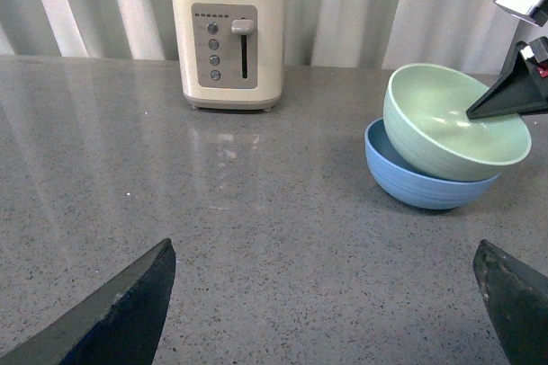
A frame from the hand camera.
### Would you say the green bowl at <492, 148> is left or right of the gripper?
right

### Is the gripper going to be short of the green bowl at <492, 148> even after moving 0.1 metres in the direction it points? (Y/N)
Y

### For the next grasp on the blue bowl at <418, 190>, shift left or shift right?
right

### How far forward along the gripper's pointing direction does the blue bowl at <418, 190> sit relative to the gripper's fingertips in m? Digits only.
0.193

